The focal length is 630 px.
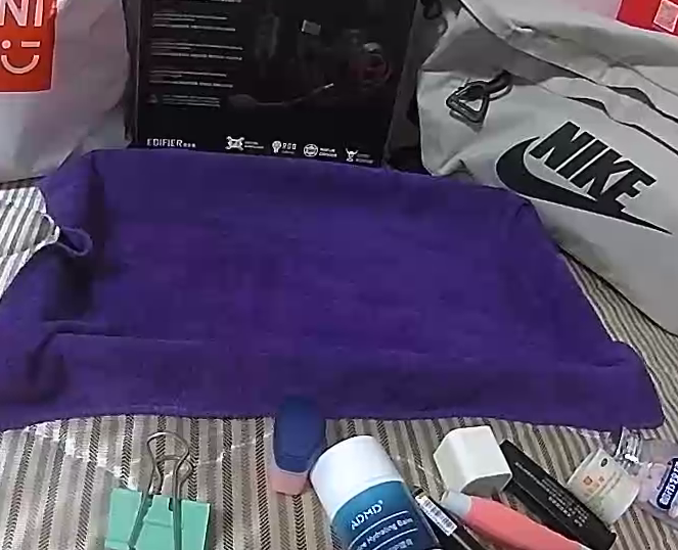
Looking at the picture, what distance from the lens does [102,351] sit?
270 millimetres

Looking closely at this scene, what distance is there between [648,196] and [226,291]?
1.036 ft

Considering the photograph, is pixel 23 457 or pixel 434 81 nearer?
pixel 23 457

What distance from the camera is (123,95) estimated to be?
46.5 centimetres

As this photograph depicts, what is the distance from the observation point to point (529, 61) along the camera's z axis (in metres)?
0.475

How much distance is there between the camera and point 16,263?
364 millimetres

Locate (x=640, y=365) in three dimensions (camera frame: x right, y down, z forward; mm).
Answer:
(186, 46, 350)

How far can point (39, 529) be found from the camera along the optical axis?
224mm

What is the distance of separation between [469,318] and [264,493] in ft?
0.622

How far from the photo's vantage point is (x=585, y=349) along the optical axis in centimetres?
37.3

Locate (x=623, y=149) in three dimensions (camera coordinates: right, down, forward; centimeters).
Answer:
(21.8, -10.2, 44.0)

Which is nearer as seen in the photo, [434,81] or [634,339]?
[634,339]

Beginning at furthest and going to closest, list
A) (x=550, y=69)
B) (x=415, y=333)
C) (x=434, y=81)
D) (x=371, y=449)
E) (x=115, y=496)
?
(x=434, y=81) → (x=550, y=69) → (x=415, y=333) → (x=371, y=449) → (x=115, y=496)

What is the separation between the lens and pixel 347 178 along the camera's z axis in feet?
1.523

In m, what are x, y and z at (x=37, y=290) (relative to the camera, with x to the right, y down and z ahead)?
(-0.149, 0.004, 0.287)

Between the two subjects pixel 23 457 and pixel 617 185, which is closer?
pixel 23 457

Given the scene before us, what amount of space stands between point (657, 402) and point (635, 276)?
12.1 cm

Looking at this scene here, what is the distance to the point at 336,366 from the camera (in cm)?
29.4

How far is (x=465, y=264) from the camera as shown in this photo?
1.475 feet

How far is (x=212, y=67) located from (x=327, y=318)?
0.229 metres

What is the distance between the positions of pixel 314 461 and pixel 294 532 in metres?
0.033

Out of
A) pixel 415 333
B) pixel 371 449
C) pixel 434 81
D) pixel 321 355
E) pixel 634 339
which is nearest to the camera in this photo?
pixel 371 449

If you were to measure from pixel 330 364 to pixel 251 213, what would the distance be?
18.4 cm
